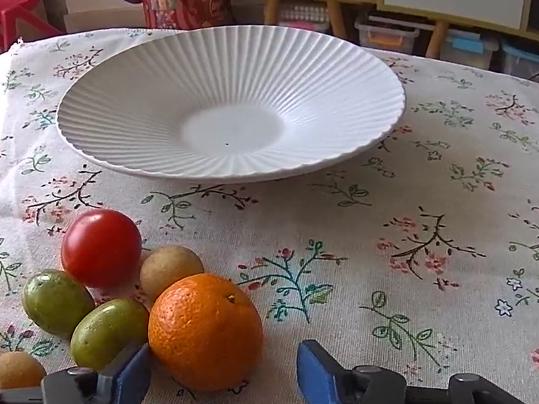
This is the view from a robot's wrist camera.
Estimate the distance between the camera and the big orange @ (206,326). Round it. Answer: about 0.15 m
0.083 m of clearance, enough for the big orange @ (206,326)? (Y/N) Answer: Y
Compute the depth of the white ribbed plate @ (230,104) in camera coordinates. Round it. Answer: about 0.31 m
